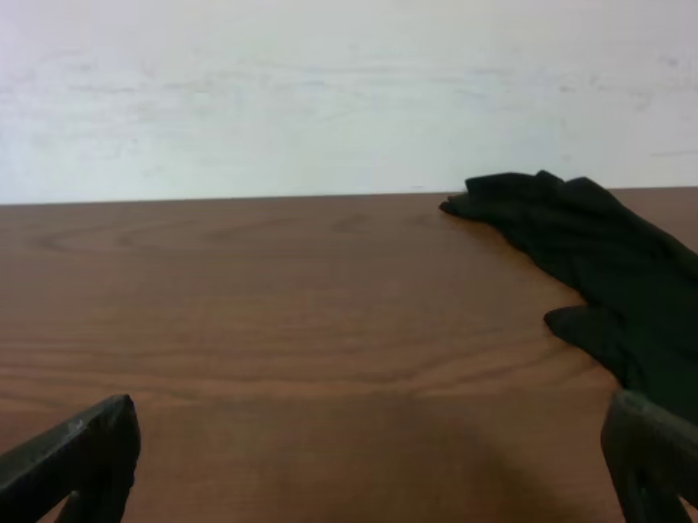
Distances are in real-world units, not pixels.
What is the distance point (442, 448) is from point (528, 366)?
0.327 ft

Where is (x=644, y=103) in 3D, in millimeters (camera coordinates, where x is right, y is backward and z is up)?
(362, -558, 193)

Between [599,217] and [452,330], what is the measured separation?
0.794 feet

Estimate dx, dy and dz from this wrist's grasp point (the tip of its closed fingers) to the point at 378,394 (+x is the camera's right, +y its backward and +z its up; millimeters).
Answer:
(17, -229, -57)

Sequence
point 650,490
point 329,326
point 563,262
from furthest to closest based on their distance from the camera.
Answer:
point 563,262 > point 329,326 > point 650,490

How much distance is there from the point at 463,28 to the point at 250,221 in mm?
325

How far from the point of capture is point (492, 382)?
32.9 cm

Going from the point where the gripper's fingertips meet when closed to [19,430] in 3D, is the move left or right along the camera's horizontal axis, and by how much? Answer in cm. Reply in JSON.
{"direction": "left", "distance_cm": 21.6}

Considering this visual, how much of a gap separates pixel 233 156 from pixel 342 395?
37.3 centimetres

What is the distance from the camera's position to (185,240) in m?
0.528

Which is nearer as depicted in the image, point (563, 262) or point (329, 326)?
point (329, 326)

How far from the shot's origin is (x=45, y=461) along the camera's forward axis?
0.072 metres

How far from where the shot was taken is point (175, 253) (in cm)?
50.3

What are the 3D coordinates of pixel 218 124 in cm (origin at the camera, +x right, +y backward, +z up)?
(-15.5, -56.9, 16.5)

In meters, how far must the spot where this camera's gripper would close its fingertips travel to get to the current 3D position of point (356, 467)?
0.202

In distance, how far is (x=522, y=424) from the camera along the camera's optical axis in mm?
297

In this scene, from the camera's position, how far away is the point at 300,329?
38.8 centimetres

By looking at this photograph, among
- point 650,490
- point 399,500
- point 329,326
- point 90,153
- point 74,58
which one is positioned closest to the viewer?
point 650,490

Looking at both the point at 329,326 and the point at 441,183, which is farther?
the point at 441,183

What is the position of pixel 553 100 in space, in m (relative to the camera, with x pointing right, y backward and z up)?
(0.246, -0.555, 0.193)

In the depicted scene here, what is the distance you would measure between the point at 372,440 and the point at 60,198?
54.2 centimetres

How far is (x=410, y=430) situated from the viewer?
0.298m

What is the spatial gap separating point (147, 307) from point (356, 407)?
21.9 centimetres

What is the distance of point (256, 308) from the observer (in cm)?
41.4

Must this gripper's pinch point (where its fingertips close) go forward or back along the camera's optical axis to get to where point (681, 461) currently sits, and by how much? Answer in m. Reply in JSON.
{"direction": "back", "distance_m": 0.026}

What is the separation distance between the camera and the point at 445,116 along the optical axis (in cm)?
56.5

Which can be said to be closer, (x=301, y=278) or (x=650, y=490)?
(x=650, y=490)
